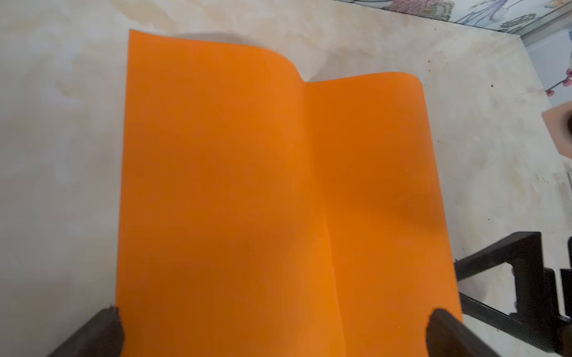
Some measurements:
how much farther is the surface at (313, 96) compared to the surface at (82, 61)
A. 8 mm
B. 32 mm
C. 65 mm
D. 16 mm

C

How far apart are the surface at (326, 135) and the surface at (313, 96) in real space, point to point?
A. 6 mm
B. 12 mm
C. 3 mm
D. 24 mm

D

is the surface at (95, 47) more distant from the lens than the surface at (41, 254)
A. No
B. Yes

B

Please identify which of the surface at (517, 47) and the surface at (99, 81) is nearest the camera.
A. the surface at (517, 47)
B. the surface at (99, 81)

B

